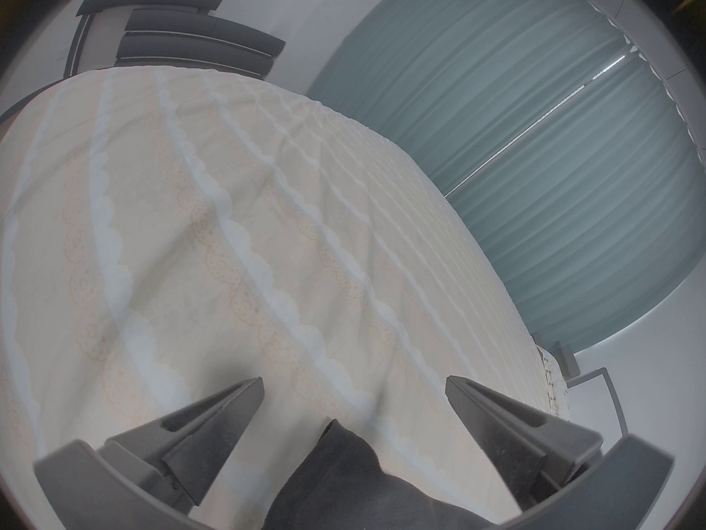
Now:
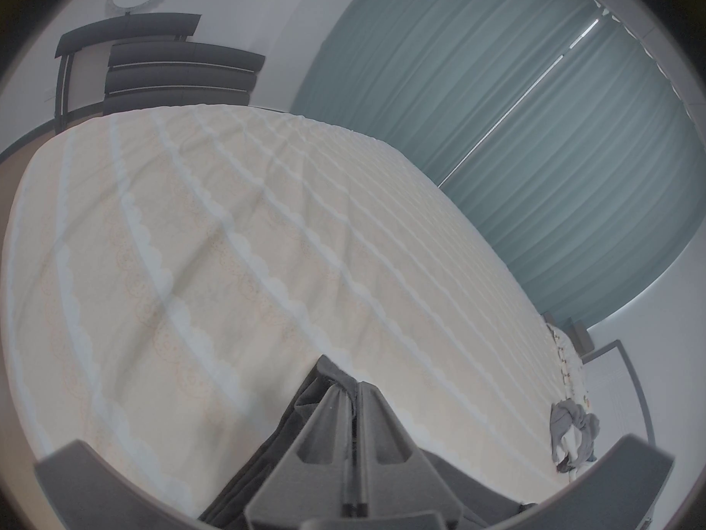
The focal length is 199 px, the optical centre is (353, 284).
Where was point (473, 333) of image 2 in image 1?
[484, 360]
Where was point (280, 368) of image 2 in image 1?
[288, 425]
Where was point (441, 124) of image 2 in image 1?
[454, 136]
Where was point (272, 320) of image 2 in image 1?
[276, 355]
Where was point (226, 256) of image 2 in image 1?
[215, 253]
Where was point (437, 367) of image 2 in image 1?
hidden
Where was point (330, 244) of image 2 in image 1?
[351, 250]
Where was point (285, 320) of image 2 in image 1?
[295, 354]
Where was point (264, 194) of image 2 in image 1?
[274, 175]
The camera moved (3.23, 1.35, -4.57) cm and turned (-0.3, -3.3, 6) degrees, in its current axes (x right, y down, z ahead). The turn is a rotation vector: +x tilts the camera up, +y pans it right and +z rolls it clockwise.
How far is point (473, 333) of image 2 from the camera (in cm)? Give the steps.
Same point in image 1: (484, 360)
Lens distortion: too large to triangulate
Depth ≈ 31.4 cm
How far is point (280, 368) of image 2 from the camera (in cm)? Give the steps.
Same point in image 1: (288, 425)
Lens distortion: too large to triangulate
Depth ≈ 13.4 cm
